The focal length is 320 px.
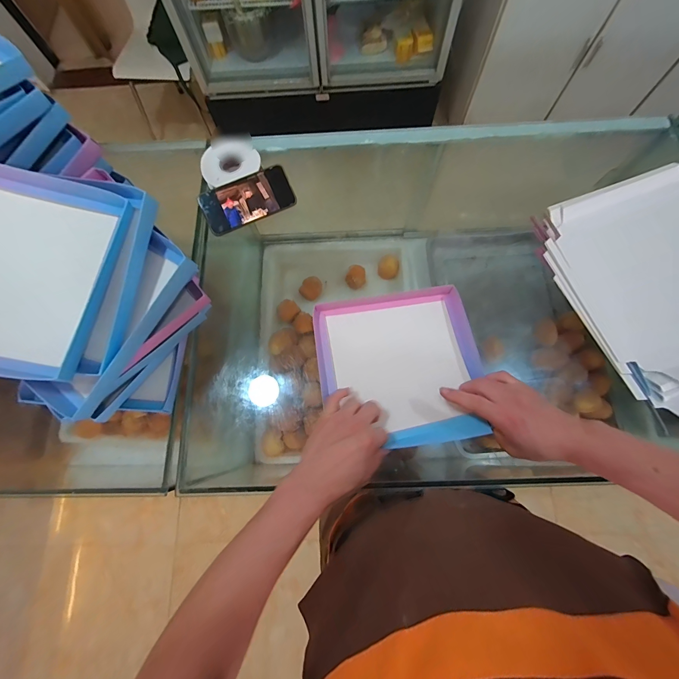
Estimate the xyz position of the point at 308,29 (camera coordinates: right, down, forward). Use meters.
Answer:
(-0.125, -1.262, 1.294)

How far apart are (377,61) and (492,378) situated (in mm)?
1737

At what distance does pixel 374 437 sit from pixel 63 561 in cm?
179.0

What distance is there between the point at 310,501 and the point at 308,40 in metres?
1.745

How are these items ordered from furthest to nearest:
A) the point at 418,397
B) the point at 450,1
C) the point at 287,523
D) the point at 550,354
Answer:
the point at 450,1 → the point at 550,354 → the point at 418,397 → the point at 287,523

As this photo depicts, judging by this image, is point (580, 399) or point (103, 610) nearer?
point (580, 399)

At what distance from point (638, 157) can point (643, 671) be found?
88.8 cm

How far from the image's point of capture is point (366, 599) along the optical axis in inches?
10.95

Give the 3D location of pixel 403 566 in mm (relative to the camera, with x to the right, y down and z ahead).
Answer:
(59, 208, 291)

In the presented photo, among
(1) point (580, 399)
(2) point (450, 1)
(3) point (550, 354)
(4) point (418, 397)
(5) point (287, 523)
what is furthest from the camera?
(2) point (450, 1)

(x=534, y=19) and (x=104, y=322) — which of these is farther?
(x=534, y=19)

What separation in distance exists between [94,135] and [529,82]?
258.7 cm

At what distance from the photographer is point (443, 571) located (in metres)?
0.278

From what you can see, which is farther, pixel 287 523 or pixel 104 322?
pixel 104 322

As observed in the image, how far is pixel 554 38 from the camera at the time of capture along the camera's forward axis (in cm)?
133.6

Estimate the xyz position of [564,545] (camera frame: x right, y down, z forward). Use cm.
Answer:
(19.6, 17.9, 27.8)

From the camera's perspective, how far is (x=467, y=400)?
40.9cm

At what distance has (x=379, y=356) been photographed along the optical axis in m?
0.513

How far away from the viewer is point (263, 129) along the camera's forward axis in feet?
5.816

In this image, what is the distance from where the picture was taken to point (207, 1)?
51.98 inches

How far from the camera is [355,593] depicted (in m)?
0.286

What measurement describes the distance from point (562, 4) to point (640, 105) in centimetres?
81.2

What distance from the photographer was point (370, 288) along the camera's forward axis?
90.7 centimetres
